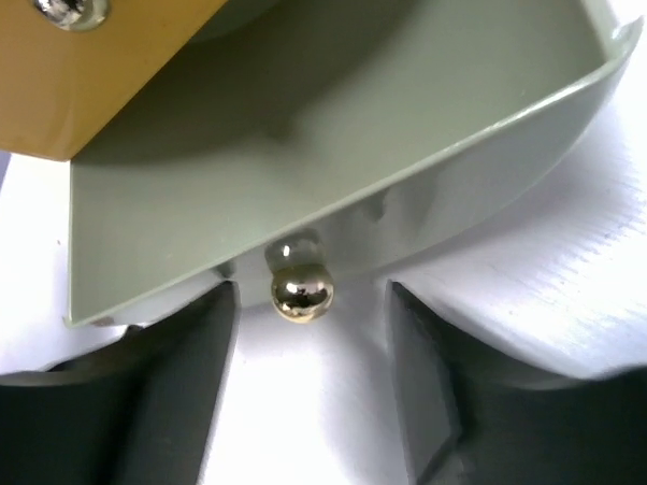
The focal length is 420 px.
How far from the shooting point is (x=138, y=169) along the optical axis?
21.9cm

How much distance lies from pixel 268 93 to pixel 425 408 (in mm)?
181

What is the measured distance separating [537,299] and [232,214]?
142 mm

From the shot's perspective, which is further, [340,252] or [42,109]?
[42,109]

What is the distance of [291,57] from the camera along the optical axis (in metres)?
0.216

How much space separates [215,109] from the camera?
230mm

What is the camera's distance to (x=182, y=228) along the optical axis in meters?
0.213

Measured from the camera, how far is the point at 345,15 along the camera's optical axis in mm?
196

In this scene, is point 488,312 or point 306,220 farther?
point 488,312

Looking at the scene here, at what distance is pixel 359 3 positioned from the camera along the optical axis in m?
0.191

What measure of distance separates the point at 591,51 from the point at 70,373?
0.344ft

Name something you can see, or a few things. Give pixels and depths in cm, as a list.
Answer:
- shiny gold knob [301, 290]: 14.4 cm

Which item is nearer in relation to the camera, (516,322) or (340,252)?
(340,252)

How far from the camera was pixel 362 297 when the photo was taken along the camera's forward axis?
0.203 meters

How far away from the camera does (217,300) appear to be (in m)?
0.124

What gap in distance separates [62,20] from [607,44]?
133 millimetres

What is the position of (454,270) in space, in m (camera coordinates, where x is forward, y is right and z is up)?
(0.176, 0.055, -0.012)

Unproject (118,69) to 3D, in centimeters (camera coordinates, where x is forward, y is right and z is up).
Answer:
(15.7, -7.6, 6.5)
